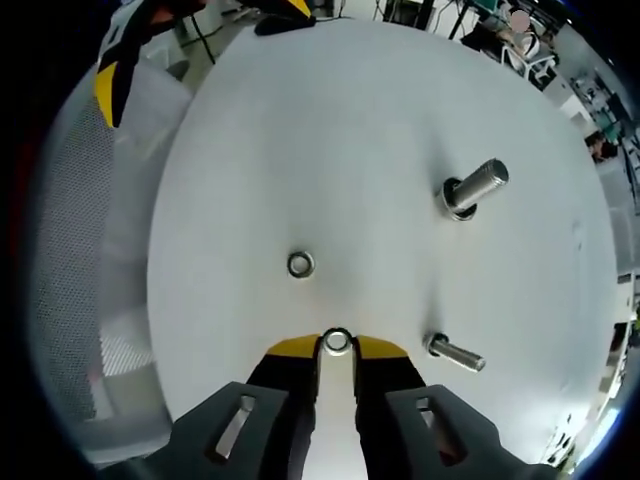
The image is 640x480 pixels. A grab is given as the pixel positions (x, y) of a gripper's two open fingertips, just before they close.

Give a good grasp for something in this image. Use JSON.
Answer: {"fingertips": [[447, 327], [461, 375]]}

